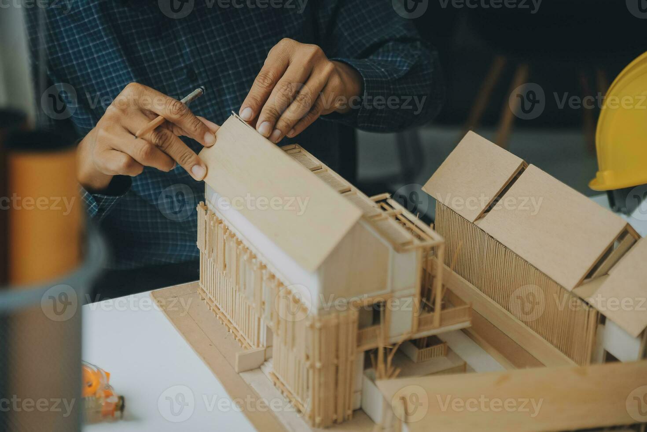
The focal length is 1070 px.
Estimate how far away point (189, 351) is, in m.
1.110
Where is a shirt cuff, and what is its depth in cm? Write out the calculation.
Pixel: (369, 95)
Endpoints: (358, 127), (374, 61)
Size in the image = √((374 - 358)² + (127 - 61)²) = 68 px
Physical size ≈ 8.8 cm
Distance from the camera = focal length × physical size / size in the image = 1070 × 8.8 / 68 = 138.5 cm
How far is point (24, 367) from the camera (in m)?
0.690
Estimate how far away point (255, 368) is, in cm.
108.3
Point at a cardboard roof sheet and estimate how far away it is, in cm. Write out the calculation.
Pixel: (281, 183)
Endpoints: (216, 139), (336, 244)
Size in the image = √((336 - 216)² + (244 - 139)²) = 159 px
Physical size ≈ 15.1 cm
Distance from the camera = focal length × physical size / size in the image = 1070 × 15.1 / 159 = 101.6 cm
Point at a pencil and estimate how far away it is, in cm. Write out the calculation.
Pixel: (162, 119)
Endpoints: (134, 138), (204, 88)
Size in the image = √((204 - 134)² + (138 - 88)²) = 86 px
Physical size ≈ 8.9 cm
Distance from the camera = focal length × physical size / size in the image = 1070 × 8.9 / 86 = 110.7 cm
